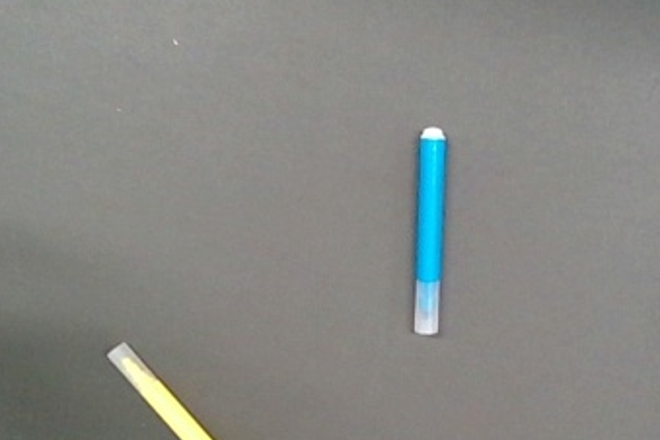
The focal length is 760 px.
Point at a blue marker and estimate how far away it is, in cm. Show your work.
Location: (431, 193)
Edges: (426, 334), (433, 127)
Apparent span = √((433 − 426)² + (334 − 127)²) = 207 px
Real span ≈ 13.5 cm
Distance = focal length × real span ÷ apparent span = 760 × 13.5 ÷ 207 = 49.6 cm
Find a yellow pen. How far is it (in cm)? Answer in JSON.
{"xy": [137, 372], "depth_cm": 52.1}
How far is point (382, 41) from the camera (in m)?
0.482
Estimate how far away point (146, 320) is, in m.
0.523
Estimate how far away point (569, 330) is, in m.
0.508
